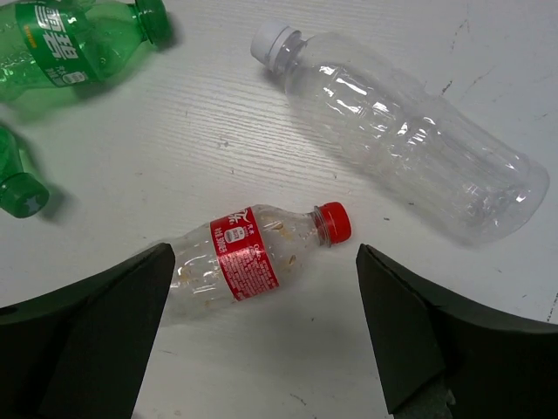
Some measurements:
the green cap at <23, 195> horizontal offset from tool tip: 18 cm to the left.
the red cap at <334, 214> horizontal side vs hand: Right.
end effector tip to the white cap at <268, 41> distance: 15 cm.
the red-labelled bottle forward offset from fingertips along the tool axis: 4 cm.
required lateral move for the red-labelled bottle: Left.
remaining TCP advance to the red cap at <334, 214>: 7 cm.
